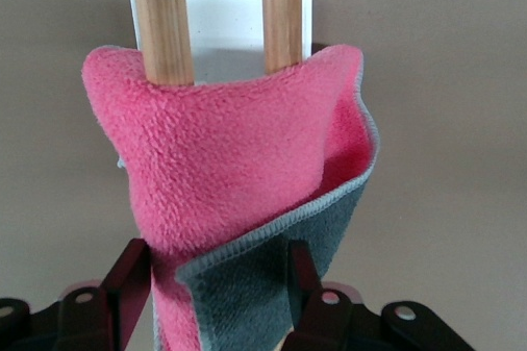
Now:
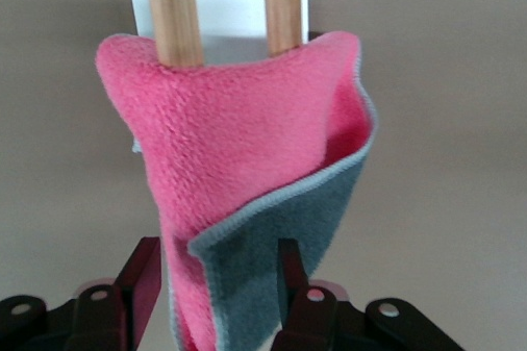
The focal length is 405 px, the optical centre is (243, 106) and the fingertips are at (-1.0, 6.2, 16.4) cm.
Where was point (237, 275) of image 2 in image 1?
[228, 304]
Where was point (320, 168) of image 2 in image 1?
[321, 191]
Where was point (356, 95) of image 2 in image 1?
[357, 111]
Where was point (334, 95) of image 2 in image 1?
[334, 111]
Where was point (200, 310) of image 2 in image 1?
[187, 340]
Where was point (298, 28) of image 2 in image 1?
[297, 45]
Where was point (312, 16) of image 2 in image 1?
[316, 29]
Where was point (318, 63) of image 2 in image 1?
[317, 80]
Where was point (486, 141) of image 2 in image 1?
[489, 157]
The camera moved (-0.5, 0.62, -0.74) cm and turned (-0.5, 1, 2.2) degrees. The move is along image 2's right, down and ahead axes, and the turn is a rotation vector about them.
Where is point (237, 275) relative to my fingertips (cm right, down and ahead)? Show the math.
Same point in image 1: (228, 304)
Lens distortion: small
Corrected for the turn = (228, 304) rotated by (0.5, -1, -2.2) degrees = (229, 300)
Parallax in y = 300 - 275 = 25 px
Pixels from centre = 300 - 106 = 194 px
Depth = (focal length · move down - pixels from centre · move ahead) / parallax = (405 · 0.62 - 194 · (-0.74)) / 25 = (251.1 - (-143.56)) / 25 = 394.66 / 25 = 15.8 cm
Right of the camera = (x - centre x) · depth / focal length = (237 - 243) · 15.8 / 405 = -0.2 cm
Down from the camera = (y - centre y) · depth / focal length = (275 - 106) · 15.8 / 405 = 6.6 cm
From the fingertips = (right, down, depth) - fingertips = (-0.2, 6.6, 15.8) - (-1.0, 6.2, 16.4) = (0.8, 0.4, -0.6) cm
Would the fingertips close on that exact spot? yes
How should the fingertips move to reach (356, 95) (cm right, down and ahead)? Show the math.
Same point in image 1: (357, 111)
Lens distortion: small
Corrected for the turn = (357, 111) rotated by (0.5, -1, -2.2) degrees = (349, 103)
Parallax in y = 103 - 95 = 8 px, too small to triangulate
Estimated depth ≈ 20.4 cm
Right of the camera = (x - centre x) · depth / focal length = (356 - 243) · 20.4 / 405 = 5.7 cm
Down from the camera = (y - centre y) · depth / focal length = (95 - 106) · 20.4 / 405 = -0.6 cm
From the fingertips = (right, down, depth) - fingertips = (5.7, -0.6, 20.4) - (-1.0, 6.2, 16.4) = (6.7, -6.8, 4.0) cm
Would the fingertips close on that exact spot? no
